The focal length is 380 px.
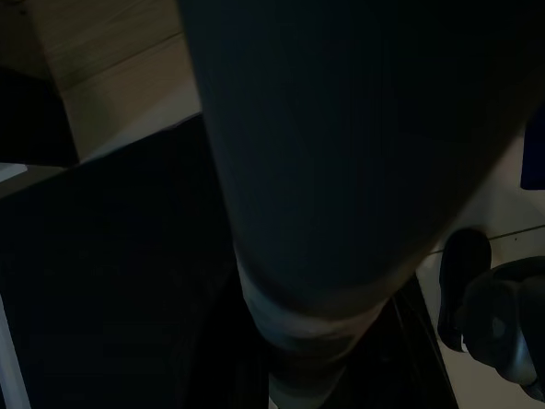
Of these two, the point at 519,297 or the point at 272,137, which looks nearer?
the point at 272,137

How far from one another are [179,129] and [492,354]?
1.851ft

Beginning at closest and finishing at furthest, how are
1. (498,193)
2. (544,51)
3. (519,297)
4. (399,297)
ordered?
(544,51) → (399,297) → (519,297) → (498,193)

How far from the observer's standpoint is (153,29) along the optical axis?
0.68 m

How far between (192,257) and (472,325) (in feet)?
1.54

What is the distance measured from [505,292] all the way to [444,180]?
303mm

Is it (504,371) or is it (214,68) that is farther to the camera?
(504,371)

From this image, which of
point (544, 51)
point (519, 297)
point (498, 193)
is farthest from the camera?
point (498, 193)

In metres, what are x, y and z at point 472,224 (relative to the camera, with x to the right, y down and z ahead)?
(0.309, 0.031, 0.565)

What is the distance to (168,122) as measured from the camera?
674 mm

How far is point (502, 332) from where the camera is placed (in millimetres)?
290

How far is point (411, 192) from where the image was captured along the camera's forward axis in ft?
0.15

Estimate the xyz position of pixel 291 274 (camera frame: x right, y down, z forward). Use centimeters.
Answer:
(0.3, 1.1, 5.9)

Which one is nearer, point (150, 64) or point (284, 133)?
point (284, 133)

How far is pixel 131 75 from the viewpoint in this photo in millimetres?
697

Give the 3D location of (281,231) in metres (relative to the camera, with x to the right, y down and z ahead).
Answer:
(0.001, 0.004, 0.054)

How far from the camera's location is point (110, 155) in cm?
72.3

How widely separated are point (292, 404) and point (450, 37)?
96mm

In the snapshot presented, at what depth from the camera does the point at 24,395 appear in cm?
83.4

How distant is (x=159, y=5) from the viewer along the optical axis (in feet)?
2.19

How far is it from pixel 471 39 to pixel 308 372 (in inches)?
2.49

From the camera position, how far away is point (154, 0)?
0.67 metres
